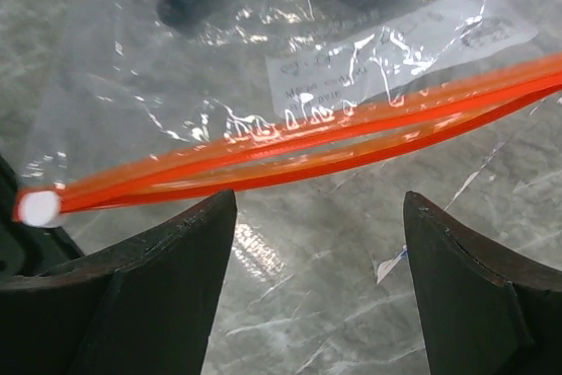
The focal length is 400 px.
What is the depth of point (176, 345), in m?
0.095
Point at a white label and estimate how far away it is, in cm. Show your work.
Position in the image: (460, 28)
Opposite edges: (272, 97), (512, 9)
Span in pixels = sqrt((512 - 272)**2 + (97 - 9)**2) = 256 px
Actual span ~ 15.3 cm
Distance from the camera = focal length * actual span / span in pixels = 400 * 15.3 / 256 = 23.9 cm
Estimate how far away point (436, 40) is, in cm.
23.7
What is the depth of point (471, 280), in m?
0.076
